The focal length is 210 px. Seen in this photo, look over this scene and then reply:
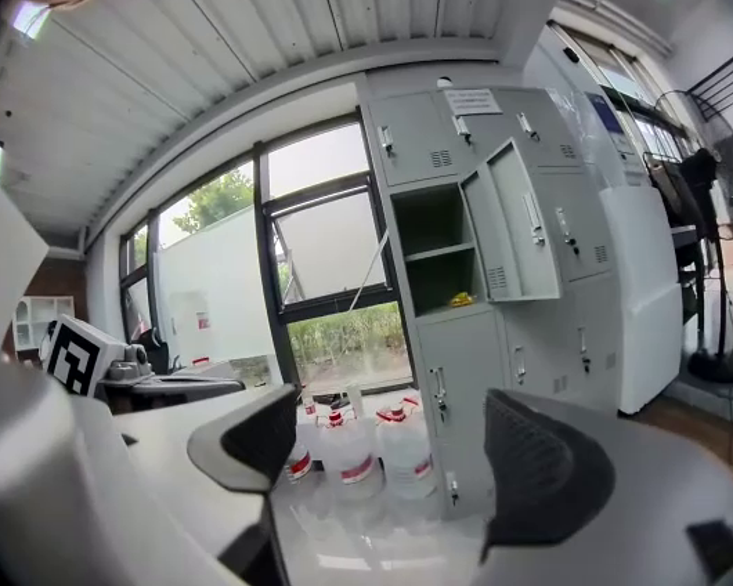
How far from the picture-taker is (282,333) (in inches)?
59.72

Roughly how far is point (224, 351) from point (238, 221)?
114.7cm

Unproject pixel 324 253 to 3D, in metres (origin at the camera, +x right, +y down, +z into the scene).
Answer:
(-0.314, -0.290, 1.526)

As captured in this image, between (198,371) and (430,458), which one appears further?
(198,371)

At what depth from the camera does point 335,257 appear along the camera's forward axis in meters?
1.511

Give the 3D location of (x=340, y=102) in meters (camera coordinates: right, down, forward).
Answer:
(-0.234, -1.496, 1.306)

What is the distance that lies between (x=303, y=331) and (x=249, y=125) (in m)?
1.726

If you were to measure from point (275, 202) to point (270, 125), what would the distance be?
0.694 meters

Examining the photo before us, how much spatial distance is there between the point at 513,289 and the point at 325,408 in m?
1.343

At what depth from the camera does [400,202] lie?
28.29 inches

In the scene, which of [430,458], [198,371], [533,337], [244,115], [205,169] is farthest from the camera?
[205,169]

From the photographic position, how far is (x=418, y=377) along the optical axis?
643 millimetres

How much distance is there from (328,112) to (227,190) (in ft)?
3.759

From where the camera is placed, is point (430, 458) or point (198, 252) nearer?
point (430, 458)

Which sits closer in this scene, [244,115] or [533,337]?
[533,337]

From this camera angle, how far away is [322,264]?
1.528 meters

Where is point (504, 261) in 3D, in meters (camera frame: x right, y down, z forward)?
(0.386, -0.087, 0.511)

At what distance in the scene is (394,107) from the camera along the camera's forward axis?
0.653 meters

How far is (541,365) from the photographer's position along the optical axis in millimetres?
564

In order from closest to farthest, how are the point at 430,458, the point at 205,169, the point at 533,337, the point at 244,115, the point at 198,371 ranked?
the point at 533,337 → the point at 430,458 → the point at 198,371 → the point at 244,115 → the point at 205,169

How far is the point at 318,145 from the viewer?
1.526 m

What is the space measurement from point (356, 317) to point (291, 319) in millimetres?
478

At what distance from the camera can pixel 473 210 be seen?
0.602m
